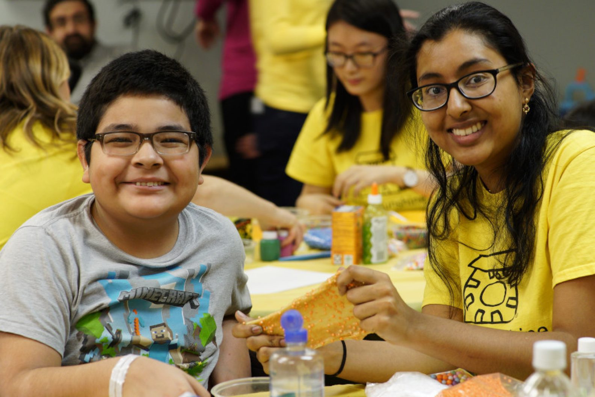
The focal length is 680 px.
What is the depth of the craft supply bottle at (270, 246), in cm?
259.2
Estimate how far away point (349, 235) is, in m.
2.441
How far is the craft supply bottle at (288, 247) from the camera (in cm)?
267.6
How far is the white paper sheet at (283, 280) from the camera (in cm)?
230.3
